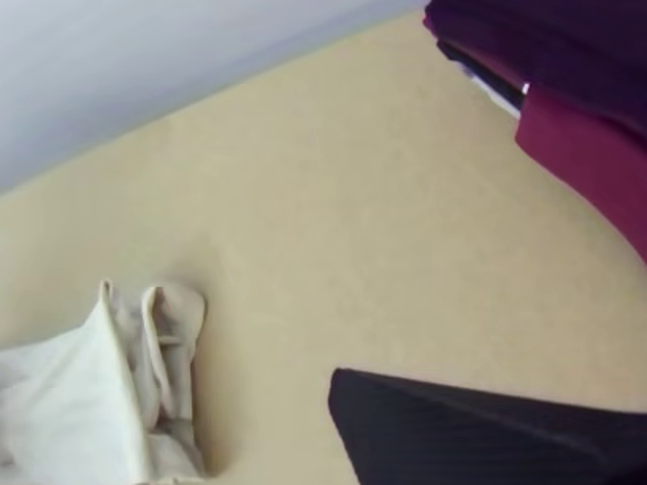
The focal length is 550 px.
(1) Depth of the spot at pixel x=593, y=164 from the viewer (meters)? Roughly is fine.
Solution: 0.27 meters from the camera.
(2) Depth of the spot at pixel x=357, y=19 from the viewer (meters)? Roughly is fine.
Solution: 0.50 meters from the camera.
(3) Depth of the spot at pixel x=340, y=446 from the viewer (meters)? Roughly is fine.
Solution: 0.35 meters from the camera.
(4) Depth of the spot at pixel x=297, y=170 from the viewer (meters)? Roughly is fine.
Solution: 0.43 meters from the camera.
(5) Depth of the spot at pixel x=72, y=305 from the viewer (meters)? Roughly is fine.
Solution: 0.48 meters from the camera.
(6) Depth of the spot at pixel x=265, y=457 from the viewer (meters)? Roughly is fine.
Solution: 0.36 meters from the camera.
